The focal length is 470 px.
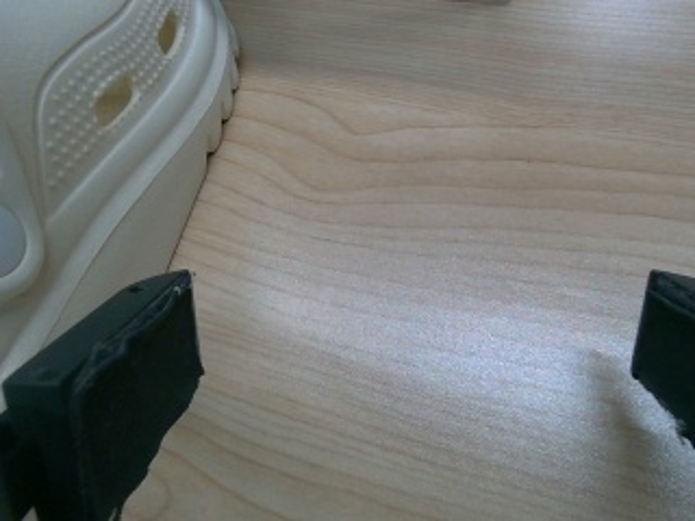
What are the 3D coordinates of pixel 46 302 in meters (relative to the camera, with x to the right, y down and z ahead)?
(-0.074, 0.010, 0.119)

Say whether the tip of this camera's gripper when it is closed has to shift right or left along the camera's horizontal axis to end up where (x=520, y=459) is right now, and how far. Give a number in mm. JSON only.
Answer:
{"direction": "right", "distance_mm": 26}

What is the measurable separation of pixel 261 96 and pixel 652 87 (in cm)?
13.9

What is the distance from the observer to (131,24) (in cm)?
14.4

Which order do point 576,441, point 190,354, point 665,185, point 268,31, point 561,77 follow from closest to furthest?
point 190,354 < point 576,441 < point 665,185 < point 561,77 < point 268,31

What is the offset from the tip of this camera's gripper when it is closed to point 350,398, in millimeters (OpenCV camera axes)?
(-14, 30, 14)

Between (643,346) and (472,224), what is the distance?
0.066 m

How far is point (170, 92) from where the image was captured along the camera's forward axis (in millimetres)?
156

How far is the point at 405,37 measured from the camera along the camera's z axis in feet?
0.602

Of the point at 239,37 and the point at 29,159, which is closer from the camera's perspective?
the point at 29,159

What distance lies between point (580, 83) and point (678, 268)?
71 millimetres

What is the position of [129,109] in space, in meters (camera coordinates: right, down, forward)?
(-0.065, -0.045, 0.143)

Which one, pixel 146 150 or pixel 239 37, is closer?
pixel 146 150

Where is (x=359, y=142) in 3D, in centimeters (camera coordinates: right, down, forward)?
(0.4, -4.1, 16.5)

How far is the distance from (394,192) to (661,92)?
0.303 feet

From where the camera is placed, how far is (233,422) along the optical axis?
131 millimetres

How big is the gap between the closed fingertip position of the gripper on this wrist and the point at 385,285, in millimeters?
27

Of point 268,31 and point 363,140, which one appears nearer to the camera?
point 363,140

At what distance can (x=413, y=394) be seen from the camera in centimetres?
12.3

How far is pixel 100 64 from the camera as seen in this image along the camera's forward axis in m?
0.136

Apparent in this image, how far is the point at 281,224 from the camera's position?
157 mm

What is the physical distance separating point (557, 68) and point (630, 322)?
0.306ft

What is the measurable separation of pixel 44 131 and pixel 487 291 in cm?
12.2

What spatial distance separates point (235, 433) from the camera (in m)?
0.129

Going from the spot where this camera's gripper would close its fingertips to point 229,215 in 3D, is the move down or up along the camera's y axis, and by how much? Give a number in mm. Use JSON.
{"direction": "up", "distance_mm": 22}

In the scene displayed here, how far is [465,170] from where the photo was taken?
15.0 cm

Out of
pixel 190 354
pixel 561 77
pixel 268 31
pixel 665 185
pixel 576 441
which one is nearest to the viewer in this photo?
pixel 190 354
